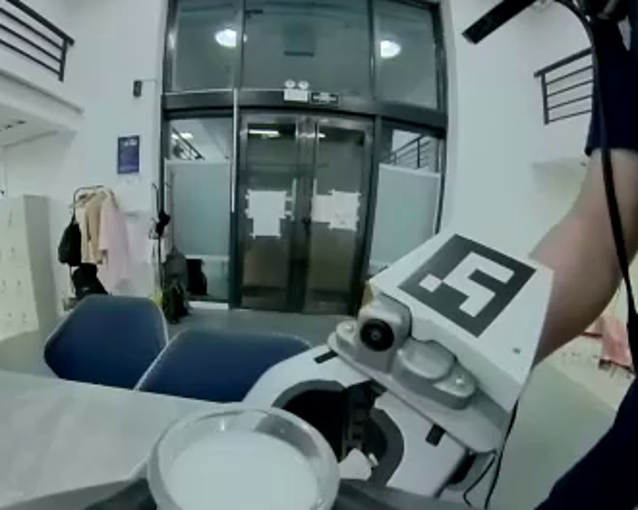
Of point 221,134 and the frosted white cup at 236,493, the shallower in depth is the frosted white cup at 236,493.
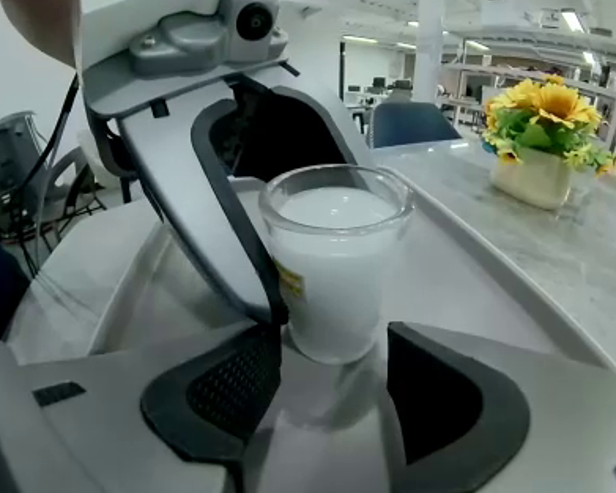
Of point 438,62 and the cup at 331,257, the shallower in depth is the cup at 331,257.
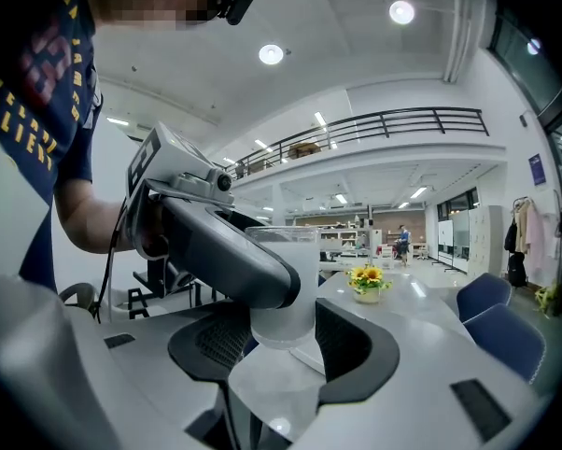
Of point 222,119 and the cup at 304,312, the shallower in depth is the cup at 304,312.
